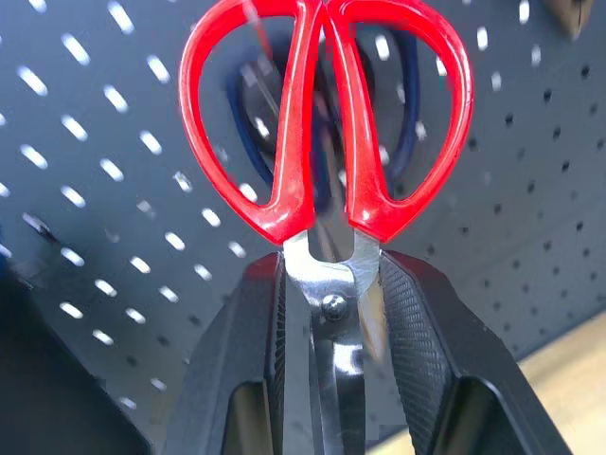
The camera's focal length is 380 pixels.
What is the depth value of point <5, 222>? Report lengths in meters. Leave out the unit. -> 0.174
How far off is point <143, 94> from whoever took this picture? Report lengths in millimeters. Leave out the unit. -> 159
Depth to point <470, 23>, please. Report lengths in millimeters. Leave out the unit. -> 169
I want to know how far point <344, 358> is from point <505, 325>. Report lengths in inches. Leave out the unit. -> 8.6
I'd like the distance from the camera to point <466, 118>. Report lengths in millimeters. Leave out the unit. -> 92
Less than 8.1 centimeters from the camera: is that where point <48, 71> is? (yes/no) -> no
